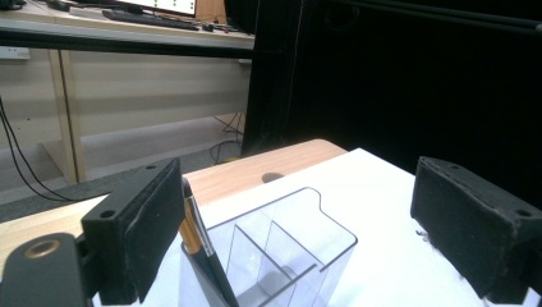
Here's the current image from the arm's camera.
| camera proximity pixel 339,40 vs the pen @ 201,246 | the pen @ 201,246 |
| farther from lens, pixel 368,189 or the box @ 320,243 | pixel 368,189 |
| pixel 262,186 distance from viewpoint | 42 centimetres |
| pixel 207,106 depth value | 175 centimetres |
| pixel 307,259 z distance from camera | 21 centimetres |
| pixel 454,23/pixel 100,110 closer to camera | pixel 454,23 |
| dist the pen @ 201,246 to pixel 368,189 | 37 centimetres |
